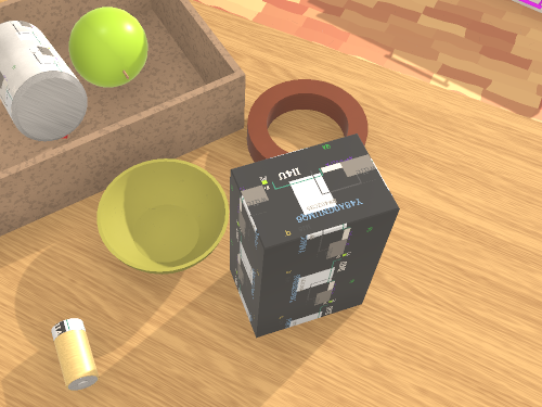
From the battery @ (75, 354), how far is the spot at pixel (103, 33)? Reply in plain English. Around 29.8 centimeters.
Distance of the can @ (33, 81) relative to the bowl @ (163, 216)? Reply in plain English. Looks like 16.2 centimeters.
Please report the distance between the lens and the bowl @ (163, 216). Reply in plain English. 61.3 centimeters.
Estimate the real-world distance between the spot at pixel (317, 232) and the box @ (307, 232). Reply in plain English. It comes to 0.6 centimeters.
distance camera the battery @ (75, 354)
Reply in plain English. I'd estimate 51.7 centimeters.
